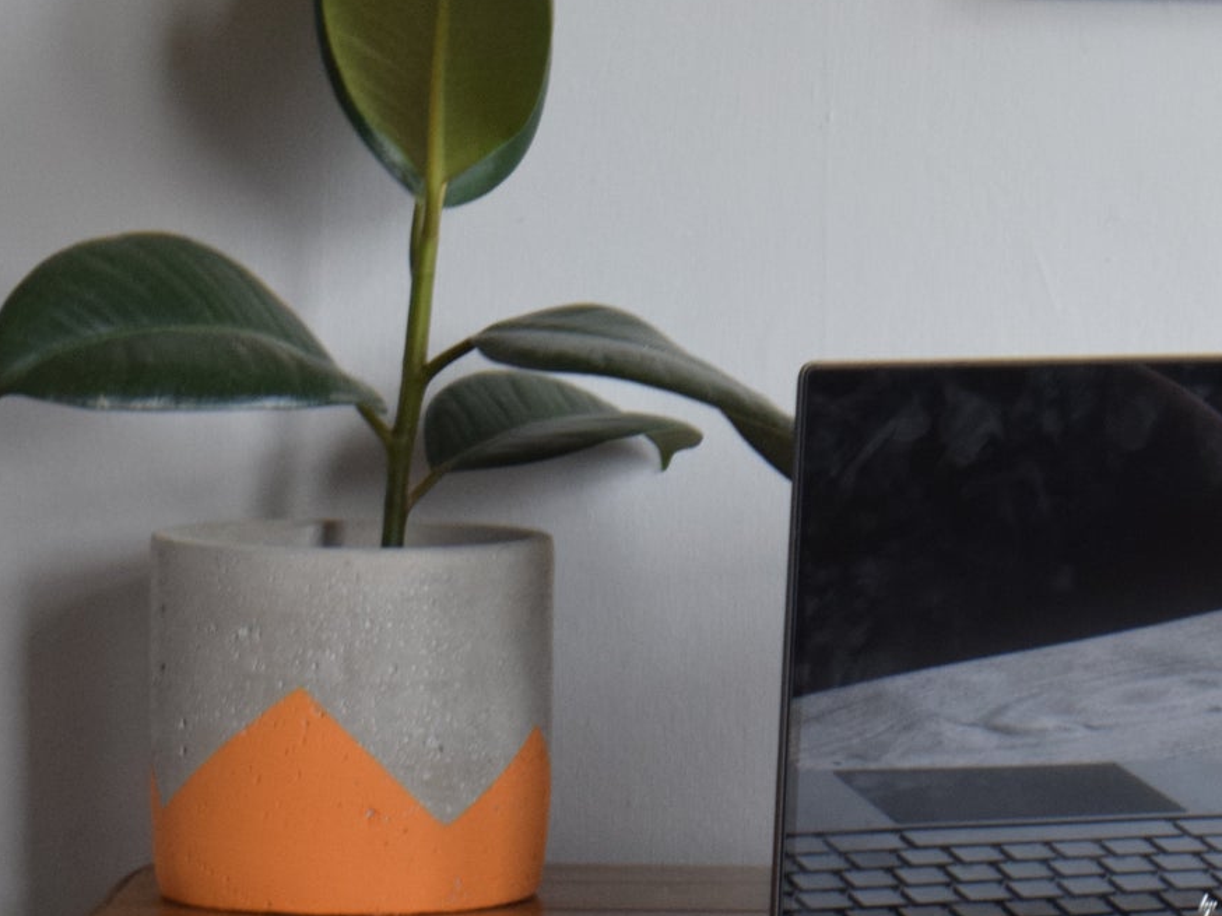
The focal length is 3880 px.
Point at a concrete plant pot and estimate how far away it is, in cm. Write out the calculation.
Pixel: (350, 718)
Edges: (150, 726), (547, 709)
Span in pixels = sqrt((547 - 150)^2 + (726 - 709)^2) = 397 px
Real span ≈ 14.7 cm
Depth = focal length * real span / span in pixels = 3880 * 14.7 / 397 = 143.7 cm
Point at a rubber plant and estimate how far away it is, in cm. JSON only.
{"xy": [439, 139], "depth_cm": 145.0}
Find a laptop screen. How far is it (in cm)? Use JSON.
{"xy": [1219, 595], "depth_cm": 135.5}
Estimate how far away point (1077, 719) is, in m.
1.356
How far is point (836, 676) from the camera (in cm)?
133.3
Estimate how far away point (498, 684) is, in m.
1.446
